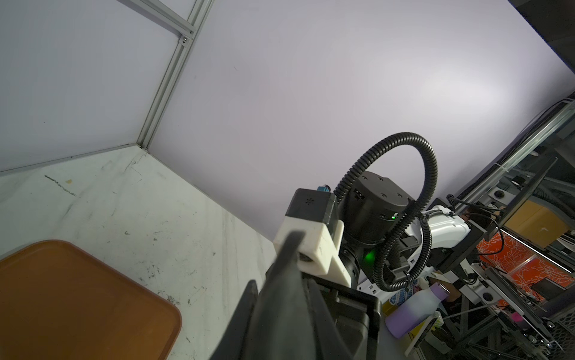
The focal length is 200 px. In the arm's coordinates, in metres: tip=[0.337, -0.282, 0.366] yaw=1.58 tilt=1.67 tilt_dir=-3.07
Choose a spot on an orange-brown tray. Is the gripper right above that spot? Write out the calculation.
Orange-brown tray: pixel (76, 311)
Spot straight below the gripper: below the picture
Error right in the picture ≈ -0.142 m
Error up in the picture ≈ 0.151 m
Picture right, in the arm's axes = (cos(yaw), sin(yaw)) = (cos(1.58), sin(1.58)) = (-0.009, 1.000)
Picture up, in the arm's axes = (-sin(yaw), cos(yaw)) = (-1.000, -0.009)
Move = error right × picture right + error up × picture up = -0.142 × (-0.009, 1.000) + 0.151 × (-1.000, -0.009) = (-0.150, -0.143) m
Target = tip + move = (0.337, -0.282) + (-0.150, -0.143) = (0.187, -0.425) m
Distance to move = √((-0.150)² + (-0.143)²) = 0.207 m
Lined up (within 0.02 m)? 0.207 ≥ 0.02, so no
